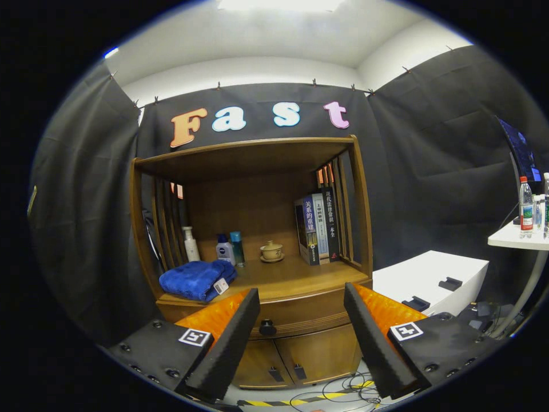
the spot at pixel [185, 296] depth estimate: 36.7 centimetres
the spot at pixel [268, 288] depth: 42.8 centimetres
shallower of the spot at pixel [340, 280] and the spot at pixel [425, 224]: The spot at pixel [340, 280]
farther target (the spot at pixel [194, 172], the spot at pixel [191, 165]): The spot at pixel [194, 172]
direct distance the spot at pixel [230, 284]–the spot at pixel [185, 296]: 14.5 centimetres
